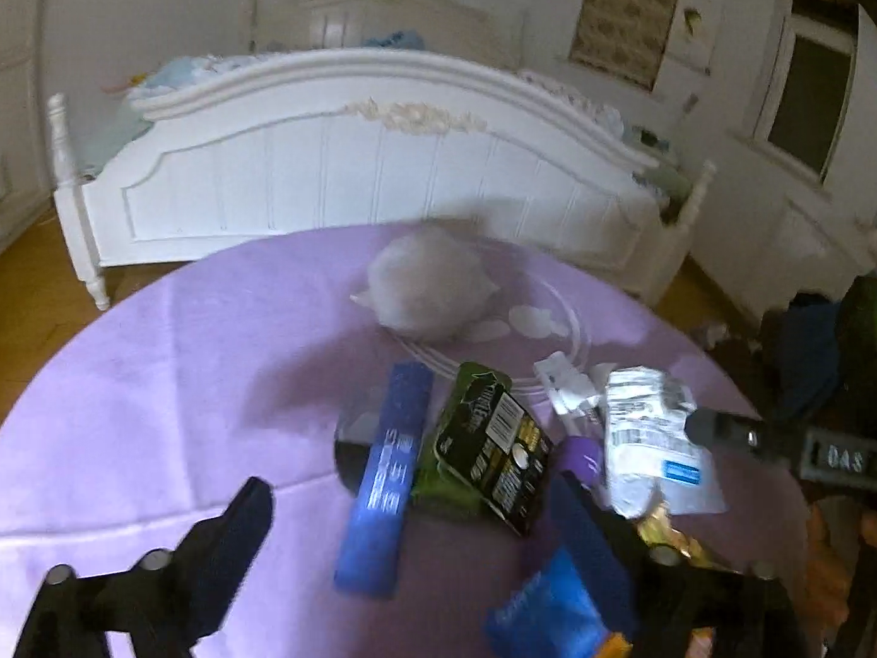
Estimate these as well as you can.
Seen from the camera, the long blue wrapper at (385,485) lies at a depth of 6 in.
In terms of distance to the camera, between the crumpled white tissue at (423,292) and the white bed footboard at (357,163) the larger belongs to the white bed footboard.
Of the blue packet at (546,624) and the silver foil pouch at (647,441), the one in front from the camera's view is the blue packet.
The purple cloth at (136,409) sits 6 in from the camera.
